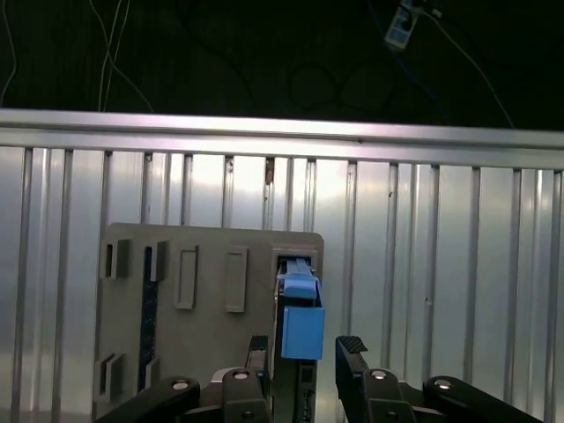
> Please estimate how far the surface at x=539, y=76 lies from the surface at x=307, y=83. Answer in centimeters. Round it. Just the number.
77
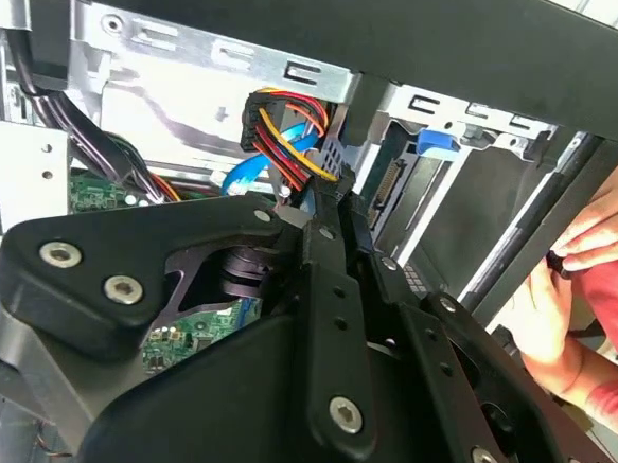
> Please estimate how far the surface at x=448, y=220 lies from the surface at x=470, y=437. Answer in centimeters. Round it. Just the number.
22
